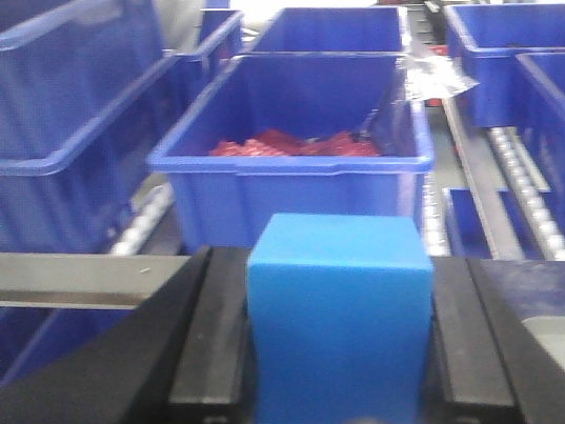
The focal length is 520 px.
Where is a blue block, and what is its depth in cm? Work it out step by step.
Position in the image: (340, 284)
Edge pixels: (251, 321), (429, 321)
Apparent span = 429 - 251 = 178 px
True span ≈ 3.3 cm
Distance from the camera = focal length × true span / apparent span = 520 × 3.3 / 178 = 9.6 cm
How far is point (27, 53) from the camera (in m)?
0.61
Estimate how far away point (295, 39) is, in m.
1.41
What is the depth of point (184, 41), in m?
1.22
